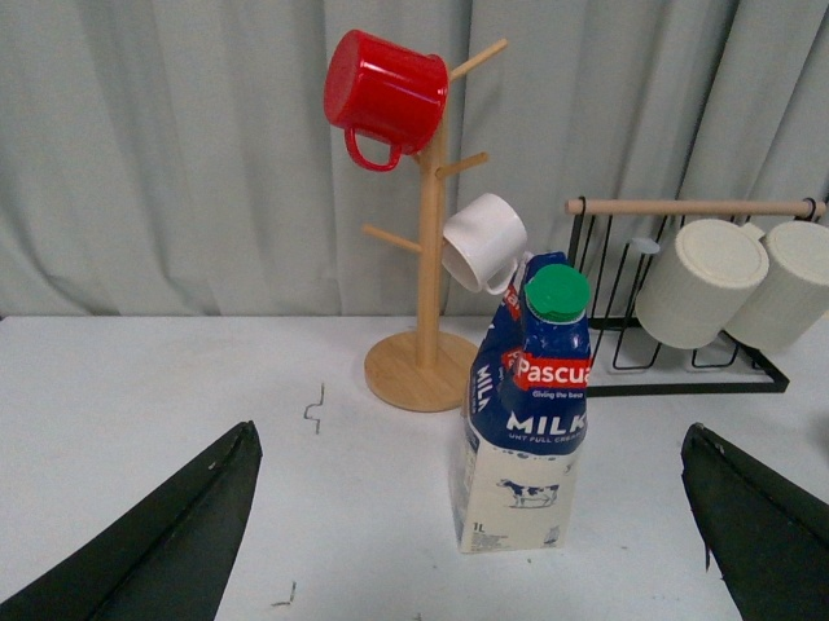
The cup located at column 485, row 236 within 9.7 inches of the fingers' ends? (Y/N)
N
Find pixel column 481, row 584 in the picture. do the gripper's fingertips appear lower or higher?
higher
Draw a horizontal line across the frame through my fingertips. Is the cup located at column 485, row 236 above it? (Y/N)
Y
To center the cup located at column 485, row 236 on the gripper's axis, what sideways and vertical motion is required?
2.1 inches to the right, then 3.8 inches down
